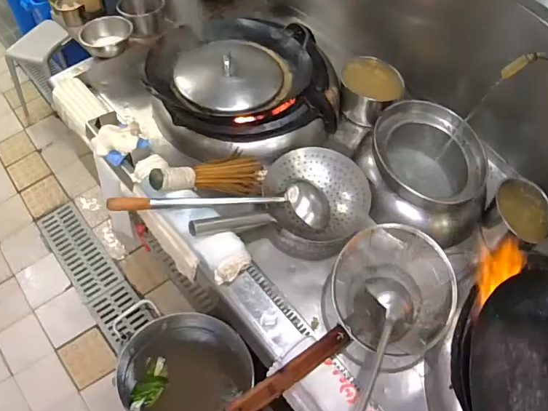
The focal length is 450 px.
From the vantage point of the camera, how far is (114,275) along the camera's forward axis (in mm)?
1685

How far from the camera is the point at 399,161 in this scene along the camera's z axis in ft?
3.736

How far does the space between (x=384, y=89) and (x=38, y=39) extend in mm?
1575

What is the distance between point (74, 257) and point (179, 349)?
0.883 metres

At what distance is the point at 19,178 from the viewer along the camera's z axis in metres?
1.849

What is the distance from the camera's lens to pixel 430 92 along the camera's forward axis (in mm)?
1424

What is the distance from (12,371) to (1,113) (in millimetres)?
1415

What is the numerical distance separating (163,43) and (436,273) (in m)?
0.903

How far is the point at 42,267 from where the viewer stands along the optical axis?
5.423 ft

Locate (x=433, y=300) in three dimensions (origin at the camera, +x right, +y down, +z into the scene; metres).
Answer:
(0.378, 0.211, 0.975)

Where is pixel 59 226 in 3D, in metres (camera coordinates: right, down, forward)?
(-0.913, 0.090, 1.760)

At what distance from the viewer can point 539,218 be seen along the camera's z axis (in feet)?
3.349

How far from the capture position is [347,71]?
4.031 ft

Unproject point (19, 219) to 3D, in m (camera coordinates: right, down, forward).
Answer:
(-1.117, 0.062, 1.753)

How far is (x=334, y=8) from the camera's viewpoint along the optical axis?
4.742 feet

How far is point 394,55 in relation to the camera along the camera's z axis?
1.419 m

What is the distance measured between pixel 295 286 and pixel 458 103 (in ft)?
2.955
